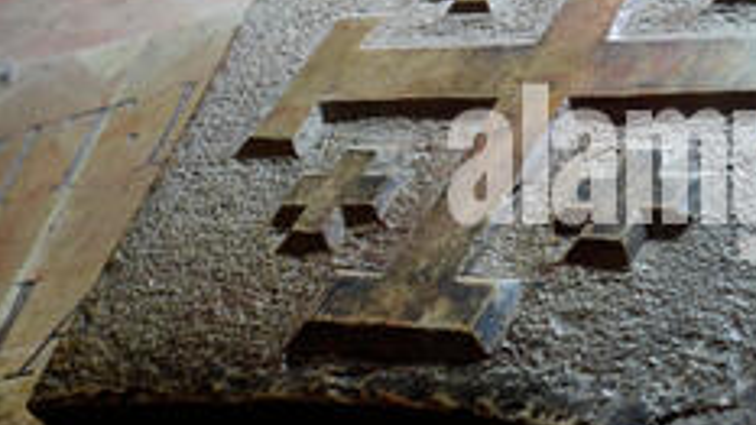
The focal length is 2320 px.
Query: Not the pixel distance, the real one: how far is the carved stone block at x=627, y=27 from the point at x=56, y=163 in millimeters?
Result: About 340 millimetres
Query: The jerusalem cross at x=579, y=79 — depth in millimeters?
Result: About 799 millimetres
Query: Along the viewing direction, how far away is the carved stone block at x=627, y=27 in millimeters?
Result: About 810 millimetres
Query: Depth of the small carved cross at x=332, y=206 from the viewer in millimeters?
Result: About 806 millimetres
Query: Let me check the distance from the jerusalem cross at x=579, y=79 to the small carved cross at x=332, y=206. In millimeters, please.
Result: About 96 millimetres
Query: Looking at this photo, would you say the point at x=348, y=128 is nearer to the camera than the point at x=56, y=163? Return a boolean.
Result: True
